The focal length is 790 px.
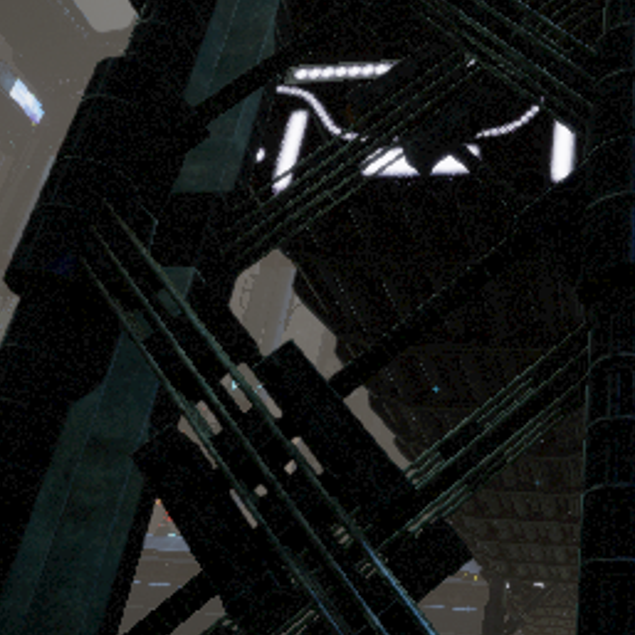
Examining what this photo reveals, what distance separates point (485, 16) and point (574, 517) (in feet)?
29.4

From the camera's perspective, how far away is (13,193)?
5332 cm

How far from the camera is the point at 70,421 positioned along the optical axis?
149 inches

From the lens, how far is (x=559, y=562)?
13.2 m

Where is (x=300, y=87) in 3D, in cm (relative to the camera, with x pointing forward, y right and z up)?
(652, -7, 179)

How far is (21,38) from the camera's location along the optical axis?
50.8 m

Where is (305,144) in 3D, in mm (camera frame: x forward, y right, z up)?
(6253, -29, 1294)

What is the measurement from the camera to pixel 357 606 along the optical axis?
2637 mm

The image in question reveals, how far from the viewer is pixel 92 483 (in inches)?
164

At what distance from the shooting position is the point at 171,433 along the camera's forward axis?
10.4ft

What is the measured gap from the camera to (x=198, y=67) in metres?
4.83

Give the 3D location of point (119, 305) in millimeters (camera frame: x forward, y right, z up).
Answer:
(3761, -830, 38)

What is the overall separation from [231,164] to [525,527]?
342 inches

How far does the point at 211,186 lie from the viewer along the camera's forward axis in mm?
5018

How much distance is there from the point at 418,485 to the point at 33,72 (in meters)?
54.3

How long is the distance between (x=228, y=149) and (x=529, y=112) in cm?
216
